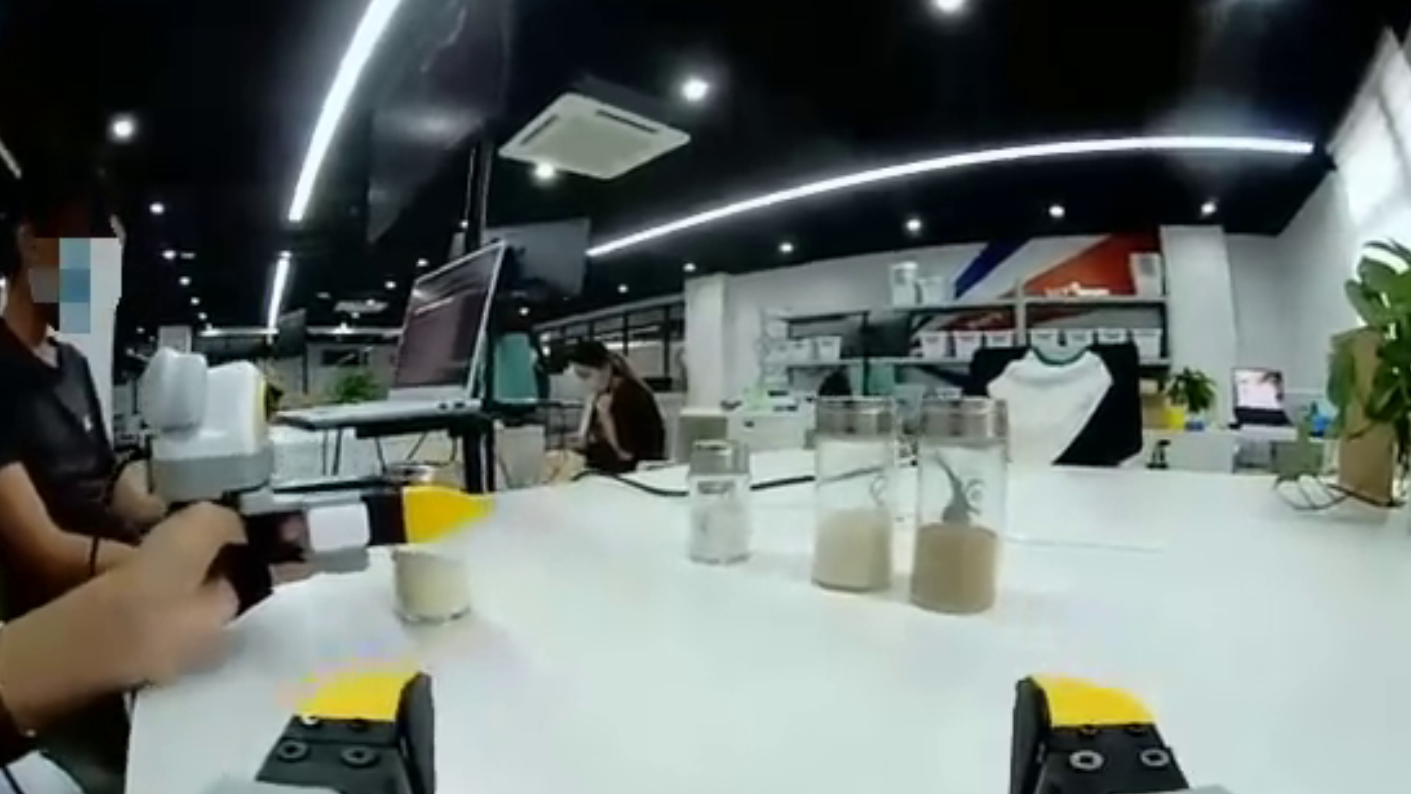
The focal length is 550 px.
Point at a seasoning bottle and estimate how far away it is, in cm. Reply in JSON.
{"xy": [851, 425], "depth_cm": 32.4}
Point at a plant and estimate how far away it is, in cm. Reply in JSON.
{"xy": [1190, 389], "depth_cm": 211.1}
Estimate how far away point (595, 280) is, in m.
5.71
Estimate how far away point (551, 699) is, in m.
0.20
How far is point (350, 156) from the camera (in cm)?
283.1
